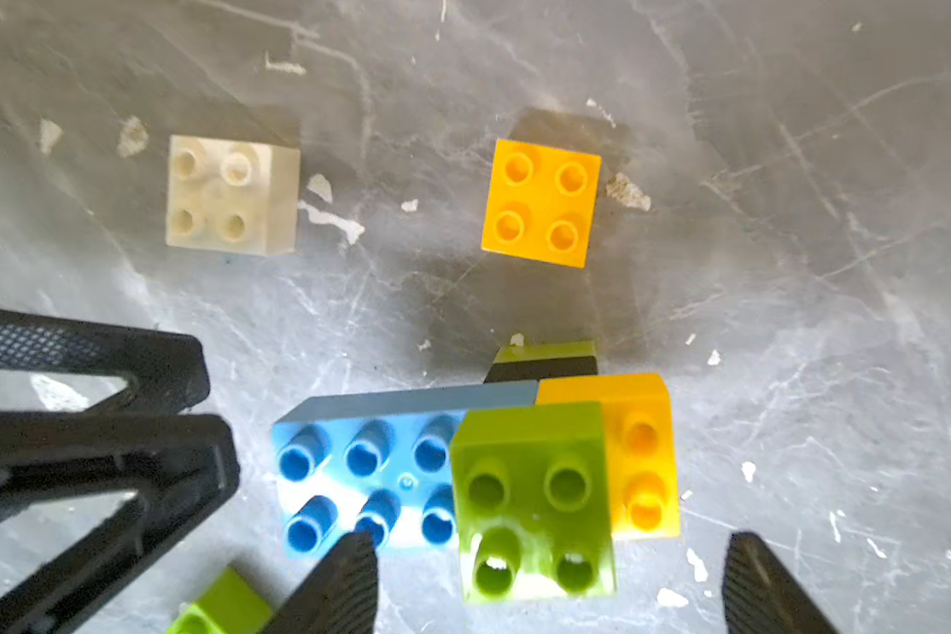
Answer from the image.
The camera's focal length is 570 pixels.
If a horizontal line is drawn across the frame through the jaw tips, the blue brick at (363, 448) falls above it.
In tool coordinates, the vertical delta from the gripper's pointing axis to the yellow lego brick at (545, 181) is 25 mm up.
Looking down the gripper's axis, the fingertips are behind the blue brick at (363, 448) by 38 mm.
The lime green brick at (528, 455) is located 21 mm from the end effector's fingertips.
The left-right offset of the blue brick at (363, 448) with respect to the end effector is 44 mm left.
